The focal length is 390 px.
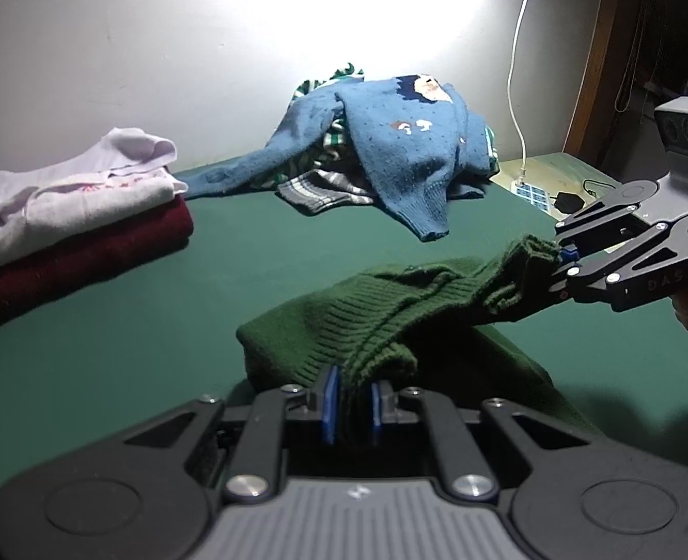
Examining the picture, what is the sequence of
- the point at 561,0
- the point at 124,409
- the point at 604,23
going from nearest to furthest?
the point at 124,409 → the point at 561,0 → the point at 604,23

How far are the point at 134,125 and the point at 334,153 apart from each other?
28.8cm

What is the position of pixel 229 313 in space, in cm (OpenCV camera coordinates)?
(-9.7, 2.8, 31.4)

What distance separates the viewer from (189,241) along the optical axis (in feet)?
1.28

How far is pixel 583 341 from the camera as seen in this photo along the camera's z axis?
1.019ft

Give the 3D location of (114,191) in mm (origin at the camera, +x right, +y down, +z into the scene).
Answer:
(-218, -84, 312)

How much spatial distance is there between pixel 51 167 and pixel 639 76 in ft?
7.08

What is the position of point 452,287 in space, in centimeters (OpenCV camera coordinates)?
(4.8, 0.3, 16.6)

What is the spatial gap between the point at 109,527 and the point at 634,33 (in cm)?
186.9

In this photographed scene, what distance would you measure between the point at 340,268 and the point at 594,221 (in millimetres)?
232

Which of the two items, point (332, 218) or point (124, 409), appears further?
point (332, 218)

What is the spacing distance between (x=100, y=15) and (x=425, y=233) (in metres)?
0.50

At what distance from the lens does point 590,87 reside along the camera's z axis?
108.2cm

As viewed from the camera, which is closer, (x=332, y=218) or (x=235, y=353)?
(x=235, y=353)

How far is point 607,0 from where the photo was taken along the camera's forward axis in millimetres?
854

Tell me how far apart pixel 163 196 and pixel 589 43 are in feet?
4.74

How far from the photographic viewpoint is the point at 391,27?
0.59m

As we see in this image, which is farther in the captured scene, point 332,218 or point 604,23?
point 604,23

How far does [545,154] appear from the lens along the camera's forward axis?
1.13 m

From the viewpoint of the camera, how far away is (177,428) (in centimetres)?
8.2

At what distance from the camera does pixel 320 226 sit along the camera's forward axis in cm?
42.8

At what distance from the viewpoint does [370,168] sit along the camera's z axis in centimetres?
46.3

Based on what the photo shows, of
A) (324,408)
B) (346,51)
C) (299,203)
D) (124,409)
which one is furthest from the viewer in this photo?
(346,51)
